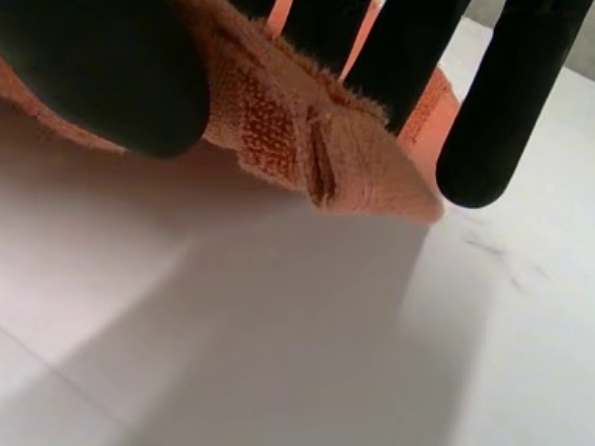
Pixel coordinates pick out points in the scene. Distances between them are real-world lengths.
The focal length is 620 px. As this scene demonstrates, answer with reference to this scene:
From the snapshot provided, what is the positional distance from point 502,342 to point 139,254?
0.141 meters

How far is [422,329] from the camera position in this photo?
23.2 centimetres

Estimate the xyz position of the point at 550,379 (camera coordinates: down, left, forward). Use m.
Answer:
(0.059, -0.095, 0.237)

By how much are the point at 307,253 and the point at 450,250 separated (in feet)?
0.234

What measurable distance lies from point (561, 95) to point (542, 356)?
1.015 ft

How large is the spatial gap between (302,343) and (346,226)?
67 mm

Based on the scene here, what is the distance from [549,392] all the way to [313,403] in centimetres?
9.6

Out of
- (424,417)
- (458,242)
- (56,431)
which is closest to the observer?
(56,431)

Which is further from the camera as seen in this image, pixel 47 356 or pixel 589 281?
pixel 589 281

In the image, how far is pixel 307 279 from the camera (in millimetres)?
227

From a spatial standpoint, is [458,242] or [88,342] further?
[458,242]

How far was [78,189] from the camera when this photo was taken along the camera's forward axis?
21.9 centimetres

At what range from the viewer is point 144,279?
201mm

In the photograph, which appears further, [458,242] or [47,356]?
[458,242]

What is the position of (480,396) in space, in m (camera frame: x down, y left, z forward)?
(0.060, -0.063, 0.218)

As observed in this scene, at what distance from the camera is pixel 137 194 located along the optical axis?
228 millimetres

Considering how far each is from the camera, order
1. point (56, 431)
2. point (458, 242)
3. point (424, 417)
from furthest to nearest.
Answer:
point (458, 242), point (424, 417), point (56, 431)

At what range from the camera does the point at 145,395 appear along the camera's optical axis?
174 mm

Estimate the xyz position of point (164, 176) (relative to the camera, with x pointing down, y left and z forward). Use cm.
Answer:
(-1.8, 5.2, 23.9)

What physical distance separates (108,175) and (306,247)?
80 mm

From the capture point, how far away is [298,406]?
190mm

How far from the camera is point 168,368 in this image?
18.2cm

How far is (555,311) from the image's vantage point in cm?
26.4
